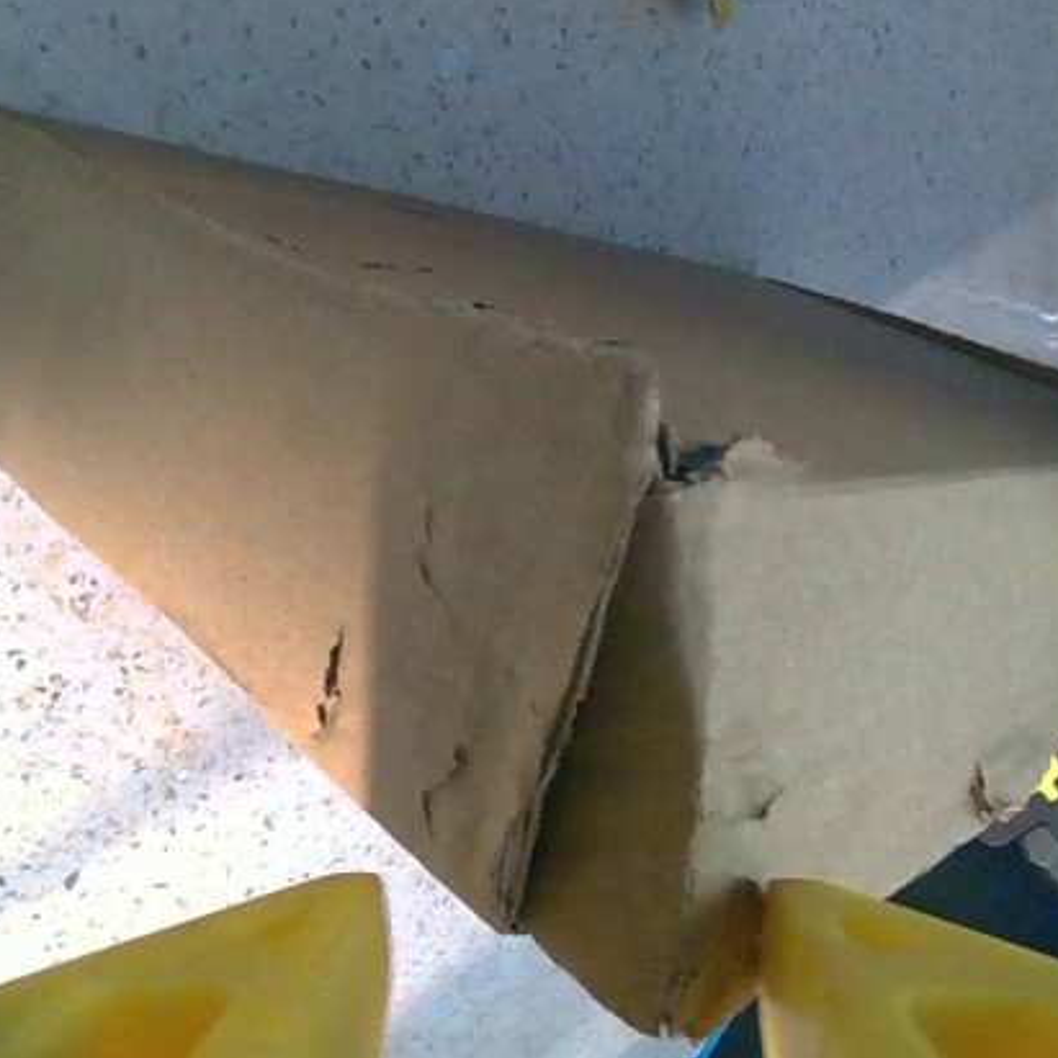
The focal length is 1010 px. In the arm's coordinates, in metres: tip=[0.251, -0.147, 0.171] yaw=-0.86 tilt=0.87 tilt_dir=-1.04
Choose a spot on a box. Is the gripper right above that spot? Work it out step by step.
Box: pixel (505, 510)
Going straight down, the gripper lands at: (569, 930)
Gap right in the image ≈ 0.009 m (as if seen from straight overhead; perspective puts the point's pixel left of the landing spot)
Gap up in the image ≈ 0.036 m
Image right, in the arm's axes = (cos(yaw), sin(yaw)) = (cos(-0.86), sin(-0.86)) = (0.652, -0.758)
Image up, in the arm's axes = (-sin(yaw), cos(yaw)) = (0.758, 0.652)
Move = gap right · image right + gap up · image up = 0.009 · (0.652, -0.758) + 0.036 · (0.758, 0.652) = (0.033, 0.017) m
New position = tip + move = (0.251, -0.147) + (0.033, 0.017) = (0.284, -0.130) m
Length of the move = √(0.033² + 0.017²) = 0.037 m
Lined up (within 0.02 m)? 0.037 ≥ 0.02, so no
